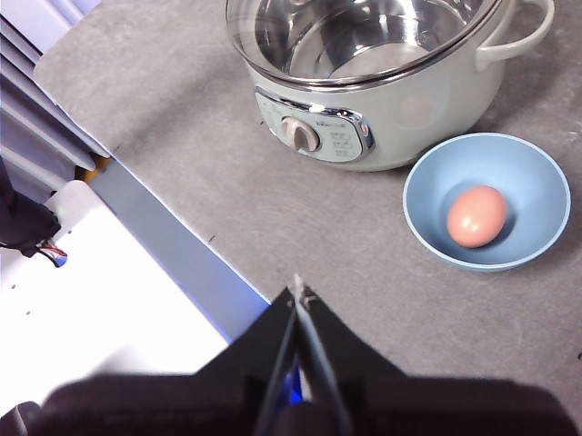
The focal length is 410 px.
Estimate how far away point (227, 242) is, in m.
0.443
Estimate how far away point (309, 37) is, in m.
0.457
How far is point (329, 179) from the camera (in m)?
0.441
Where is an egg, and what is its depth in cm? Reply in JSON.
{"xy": [476, 215], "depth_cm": 33.7}
